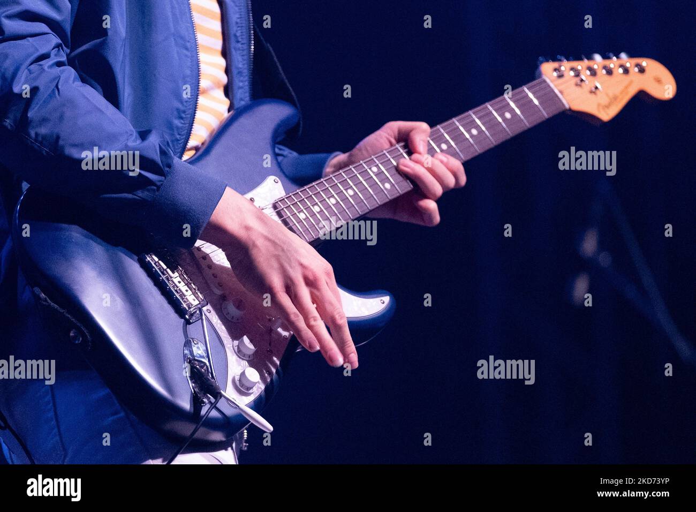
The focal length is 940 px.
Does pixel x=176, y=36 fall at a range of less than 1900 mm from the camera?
Yep.
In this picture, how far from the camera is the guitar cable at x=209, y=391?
922 mm.
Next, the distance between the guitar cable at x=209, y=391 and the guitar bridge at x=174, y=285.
118 mm.
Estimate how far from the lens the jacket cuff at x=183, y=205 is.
941 mm.
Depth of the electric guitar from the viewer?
995 mm.
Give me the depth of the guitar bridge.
963 mm.
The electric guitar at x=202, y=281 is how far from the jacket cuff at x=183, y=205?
95 mm.
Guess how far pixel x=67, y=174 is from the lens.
911 mm.
